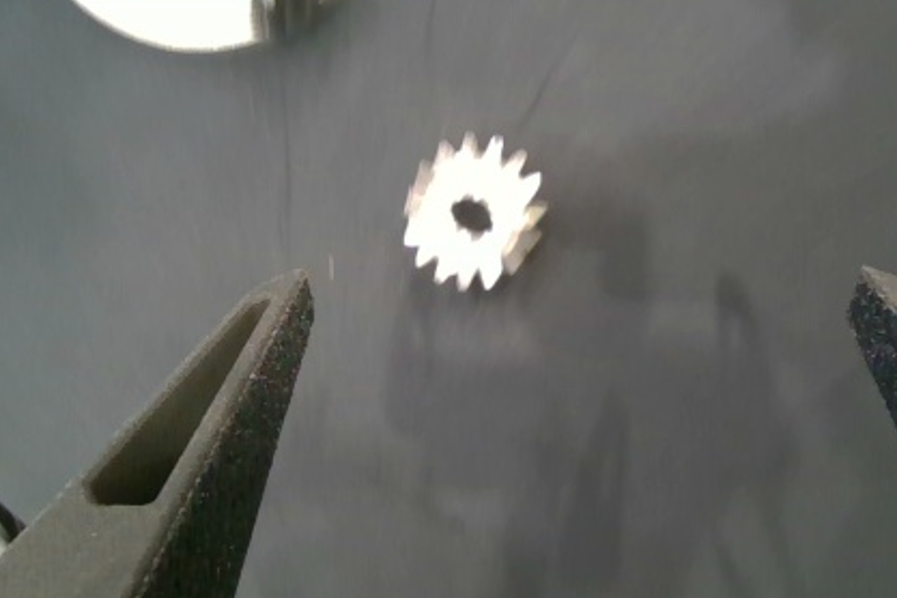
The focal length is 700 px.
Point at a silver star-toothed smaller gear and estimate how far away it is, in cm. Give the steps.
Position in the image: (476, 214)
Endpoints: (410, 195), (533, 226)
Apparent size = √((533 - 410)² + (226 - 195)²) = 127 px
Actual size ≈ 4.0 cm
Depth = focal length · actual size / apparent size = 700 · 4.0 / 127 = 22.0 cm
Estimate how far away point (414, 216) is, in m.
0.218
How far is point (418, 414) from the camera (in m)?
0.249
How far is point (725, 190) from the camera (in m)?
0.228
